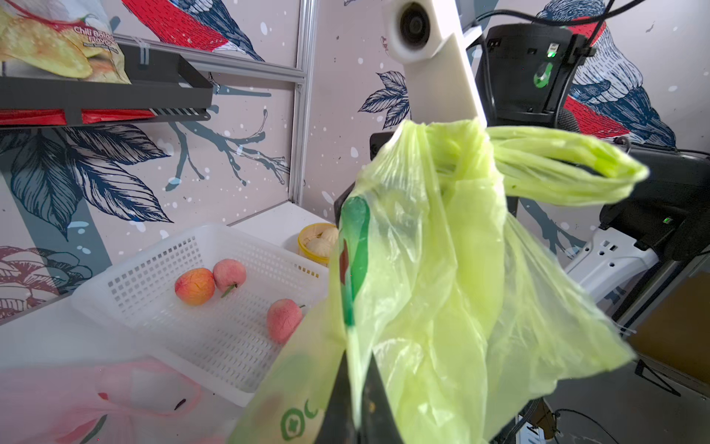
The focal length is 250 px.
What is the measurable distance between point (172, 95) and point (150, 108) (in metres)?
0.038

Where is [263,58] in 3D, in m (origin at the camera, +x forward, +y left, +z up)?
(0.710, 0.257, 0.423)

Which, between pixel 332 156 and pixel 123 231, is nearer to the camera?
pixel 123 231

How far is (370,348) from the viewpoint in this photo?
0.277 ft

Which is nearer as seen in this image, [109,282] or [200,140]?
[109,282]

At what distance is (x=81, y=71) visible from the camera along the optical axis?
32.3 cm

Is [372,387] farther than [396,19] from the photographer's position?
No

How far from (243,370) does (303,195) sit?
0.681 m

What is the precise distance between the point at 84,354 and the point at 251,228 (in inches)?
16.82

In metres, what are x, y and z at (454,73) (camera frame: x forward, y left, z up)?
(0.143, -0.058, 0.077)

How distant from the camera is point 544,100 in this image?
18.6cm

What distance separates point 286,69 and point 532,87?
0.708m

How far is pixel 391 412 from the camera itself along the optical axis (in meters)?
0.065

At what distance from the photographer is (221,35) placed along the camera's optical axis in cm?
60.1

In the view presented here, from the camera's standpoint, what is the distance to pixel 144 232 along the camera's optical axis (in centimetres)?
60.4

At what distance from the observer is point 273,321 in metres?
0.450

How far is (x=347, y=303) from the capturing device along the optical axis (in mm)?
88
